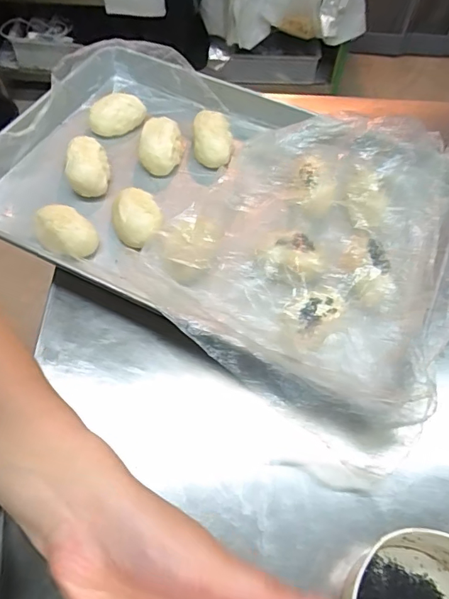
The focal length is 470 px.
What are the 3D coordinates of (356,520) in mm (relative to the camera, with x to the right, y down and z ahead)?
(131, 219, 463)

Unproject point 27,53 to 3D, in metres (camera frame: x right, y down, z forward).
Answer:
(-0.832, -1.039, 1.970)

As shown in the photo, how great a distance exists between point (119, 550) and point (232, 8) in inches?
71.09

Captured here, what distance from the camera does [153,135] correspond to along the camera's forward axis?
0.659 metres

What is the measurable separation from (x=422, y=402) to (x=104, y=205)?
459 mm

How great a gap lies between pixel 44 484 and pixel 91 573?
0.048 metres

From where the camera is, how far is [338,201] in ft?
1.921

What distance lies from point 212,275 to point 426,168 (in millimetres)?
339

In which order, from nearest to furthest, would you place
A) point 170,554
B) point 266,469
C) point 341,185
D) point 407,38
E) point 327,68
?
point 170,554, point 266,469, point 341,185, point 327,68, point 407,38

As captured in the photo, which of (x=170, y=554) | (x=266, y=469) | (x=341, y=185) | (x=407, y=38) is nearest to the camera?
(x=170, y=554)

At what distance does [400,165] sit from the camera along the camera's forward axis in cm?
59.9

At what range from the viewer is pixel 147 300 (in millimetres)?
501

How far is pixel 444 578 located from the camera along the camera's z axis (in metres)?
0.414

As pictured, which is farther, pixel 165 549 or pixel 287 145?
pixel 287 145

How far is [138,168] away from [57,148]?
0.420ft

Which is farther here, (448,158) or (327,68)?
(327,68)

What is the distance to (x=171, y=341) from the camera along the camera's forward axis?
0.534 metres

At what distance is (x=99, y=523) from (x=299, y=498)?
311 millimetres

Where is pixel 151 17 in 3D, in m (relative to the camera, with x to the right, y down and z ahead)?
(-0.268, -1.038, 1.722)

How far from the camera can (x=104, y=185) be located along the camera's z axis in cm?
63.8

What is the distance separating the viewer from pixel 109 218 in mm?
619

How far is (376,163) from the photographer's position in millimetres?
605

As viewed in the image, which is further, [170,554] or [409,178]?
[409,178]
